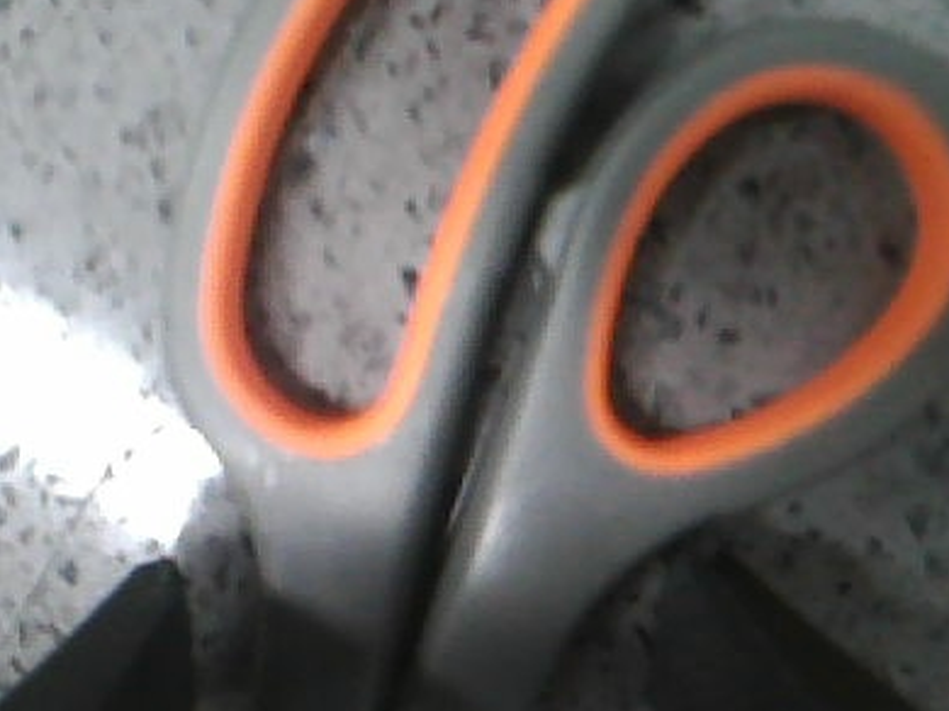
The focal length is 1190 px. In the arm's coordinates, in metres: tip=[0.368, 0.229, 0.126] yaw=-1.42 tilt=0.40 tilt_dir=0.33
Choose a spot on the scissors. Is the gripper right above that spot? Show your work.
Scissors: pixel (375, 563)
Where the gripper would land: (441, 633)
Error right in the picture ≈ -0.006 m
Error up in the picture ≈ 0.007 m
Picture right, in the arm's axes = (cos(yaw), sin(yaw)) = (cos(-1.42), sin(-1.42)) = (0.150, -0.989)
Picture up, in the arm's axes = (-sin(yaw), cos(yaw)) = (0.989, 0.150)
Move = error right × picture right + error up × picture up = -0.006 × (0.150, -0.989) + 0.007 × (0.989, 0.150) = (0.006, 0.007) m
Goal = tip + move = (0.368, 0.229) + (0.006, 0.007) = (0.374, 0.236) m
Length of the move = √(0.006² + 0.007²) = 0.009 m
Lined up (within 0.02 m)? 0.009 < 0.02, so yes
